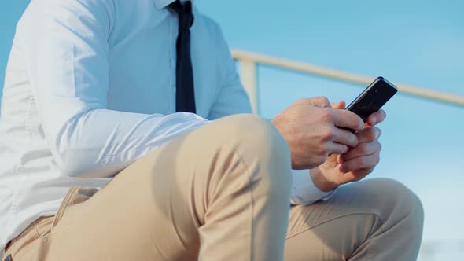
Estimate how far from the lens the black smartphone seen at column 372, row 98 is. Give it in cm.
175.7
